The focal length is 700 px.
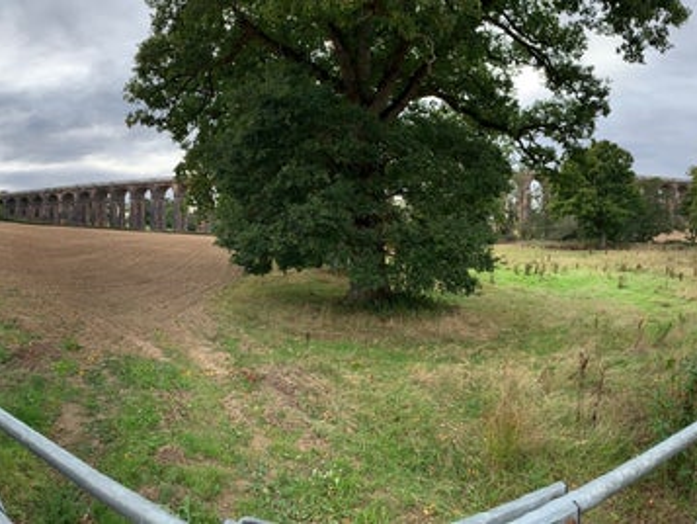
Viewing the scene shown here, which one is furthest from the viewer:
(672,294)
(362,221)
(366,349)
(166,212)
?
(166,212)

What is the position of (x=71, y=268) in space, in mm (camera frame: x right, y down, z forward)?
(-8612, 210, 22034)

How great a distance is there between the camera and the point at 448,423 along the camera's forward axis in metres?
7.69

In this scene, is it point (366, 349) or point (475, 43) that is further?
point (475, 43)

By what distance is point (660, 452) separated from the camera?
2.09m

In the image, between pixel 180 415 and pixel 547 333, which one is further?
pixel 547 333

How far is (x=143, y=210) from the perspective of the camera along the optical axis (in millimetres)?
60992

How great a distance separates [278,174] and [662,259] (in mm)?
26406

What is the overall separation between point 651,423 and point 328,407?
3525 mm

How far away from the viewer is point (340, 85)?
16261 mm

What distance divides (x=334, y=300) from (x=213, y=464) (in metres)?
10.4

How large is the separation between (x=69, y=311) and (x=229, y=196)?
407 cm

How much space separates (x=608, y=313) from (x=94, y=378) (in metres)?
11.2

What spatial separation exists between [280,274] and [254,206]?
7.58 m

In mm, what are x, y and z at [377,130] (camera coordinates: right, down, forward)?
(600, -2675, 14192)

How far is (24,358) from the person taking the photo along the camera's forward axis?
373 inches

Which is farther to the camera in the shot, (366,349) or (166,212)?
(166,212)

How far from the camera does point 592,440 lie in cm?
682

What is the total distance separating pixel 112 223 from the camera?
6132cm

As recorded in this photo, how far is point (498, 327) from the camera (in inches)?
561

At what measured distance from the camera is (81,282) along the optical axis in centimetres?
1834

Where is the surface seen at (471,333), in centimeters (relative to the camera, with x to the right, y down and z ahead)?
(239, 138, 1353)

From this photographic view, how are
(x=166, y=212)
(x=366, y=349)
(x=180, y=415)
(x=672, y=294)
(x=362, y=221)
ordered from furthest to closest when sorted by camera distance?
(x=166, y=212), (x=672, y=294), (x=362, y=221), (x=366, y=349), (x=180, y=415)
